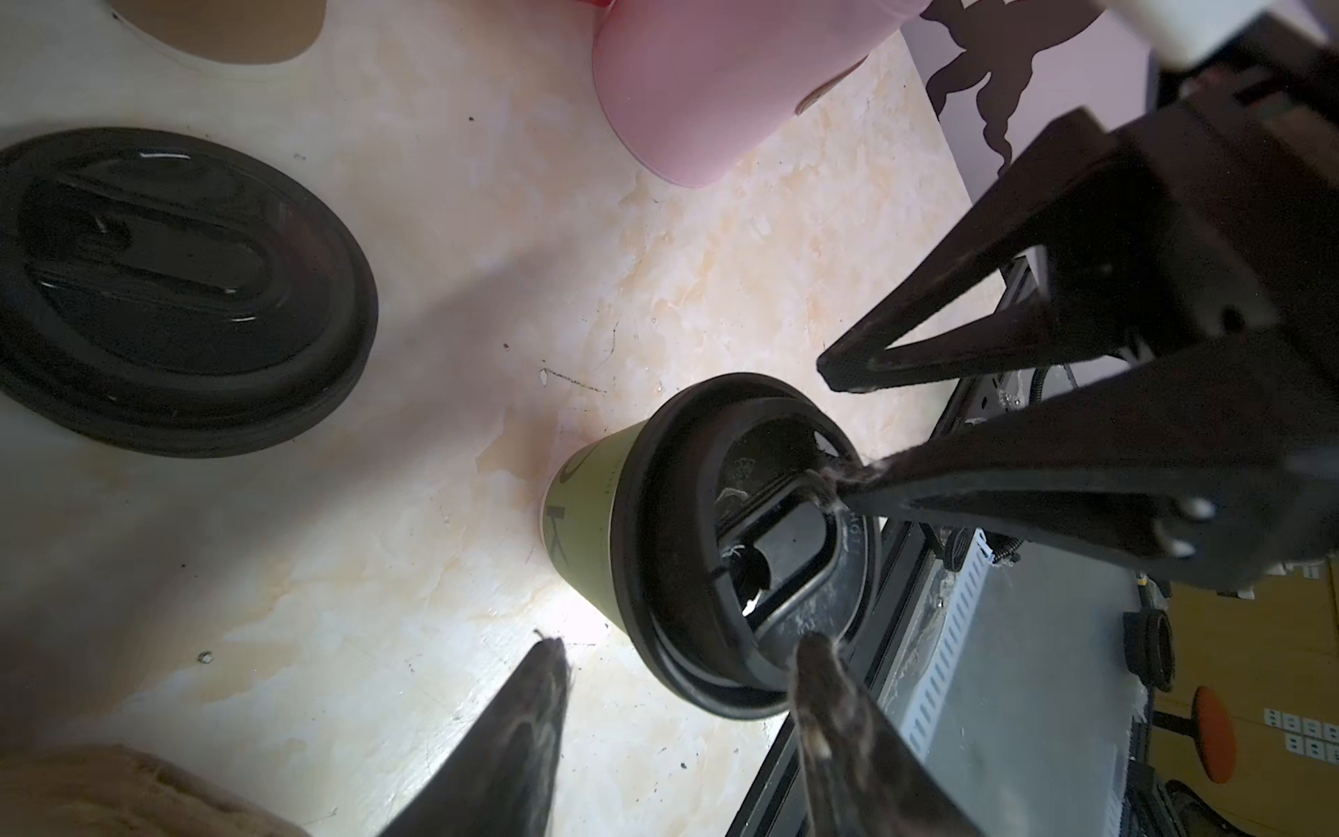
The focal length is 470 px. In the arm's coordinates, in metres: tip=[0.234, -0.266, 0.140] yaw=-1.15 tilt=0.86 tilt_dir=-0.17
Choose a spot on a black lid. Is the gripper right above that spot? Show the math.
Black lid: at (747, 535)
Spot straight below the gripper: (618, 641)
Offset right in the picture ~ 0.027 m
Offset up in the picture ~ 0.023 m
Picture right, in the arm's axes = (cos(yaw), sin(yaw)) = (cos(-1.15), sin(-1.15)) = (0.408, -0.913)
Picture up, in the arm's axes = (-sin(yaw), cos(yaw)) = (0.913, 0.408)
Move = offset right * picture right + offset up * picture up = 0.027 * (0.408, -0.913) + 0.023 * (0.913, 0.408) = (0.032, -0.015) m
Target = tip + move = (0.234, -0.266) + (0.032, -0.015) = (0.266, -0.281) m
Length of the move = sqrt(0.032**2 + (-0.015)**2) = 0.035 m
Lined up (within 0.02 m)? 0.035 >= 0.02, so no
